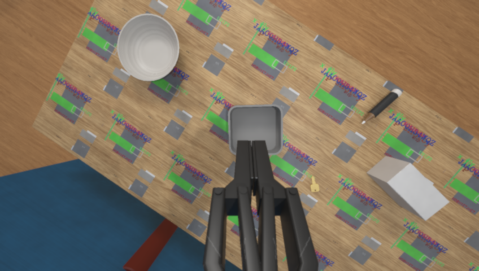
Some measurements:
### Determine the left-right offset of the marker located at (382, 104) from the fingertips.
Something like 307 mm right.

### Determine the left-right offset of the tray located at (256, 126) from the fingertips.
Something like 33 mm right.

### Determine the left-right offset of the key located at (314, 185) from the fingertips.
Something like 174 mm right.

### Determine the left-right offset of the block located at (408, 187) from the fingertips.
Something like 329 mm right.

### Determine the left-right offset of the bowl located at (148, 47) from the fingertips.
Something like 232 mm left.

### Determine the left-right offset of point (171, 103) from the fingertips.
Something like 179 mm left.

